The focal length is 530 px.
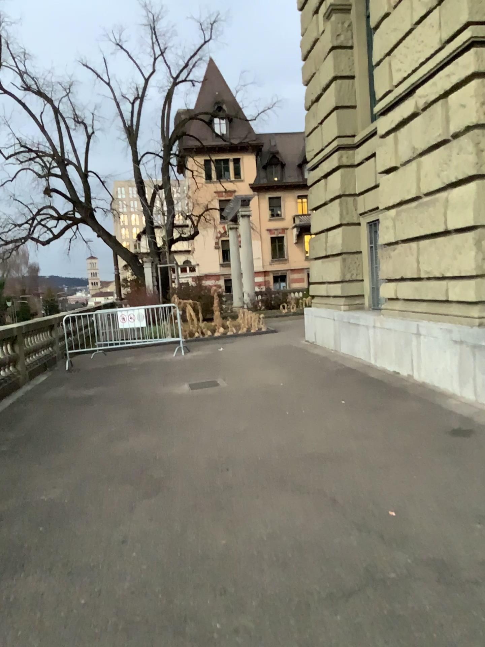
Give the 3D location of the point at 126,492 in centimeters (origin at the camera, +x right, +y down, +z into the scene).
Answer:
(-82, 126, 381)

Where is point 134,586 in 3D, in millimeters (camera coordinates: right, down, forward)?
(-530, 1330, 2637)

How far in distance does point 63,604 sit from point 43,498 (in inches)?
56.3

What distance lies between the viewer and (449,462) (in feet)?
12.5

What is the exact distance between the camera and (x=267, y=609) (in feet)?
7.67

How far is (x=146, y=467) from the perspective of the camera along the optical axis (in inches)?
168

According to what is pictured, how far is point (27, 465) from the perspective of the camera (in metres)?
4.59

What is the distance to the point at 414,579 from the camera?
2.46 m

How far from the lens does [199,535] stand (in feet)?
10.1

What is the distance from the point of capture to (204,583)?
102 inches

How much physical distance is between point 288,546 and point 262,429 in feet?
7.00

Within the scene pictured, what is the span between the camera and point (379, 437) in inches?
176

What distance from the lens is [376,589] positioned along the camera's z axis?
2.41 m

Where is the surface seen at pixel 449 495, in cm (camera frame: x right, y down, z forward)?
(128, 110, 328)

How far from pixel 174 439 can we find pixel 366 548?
250cm
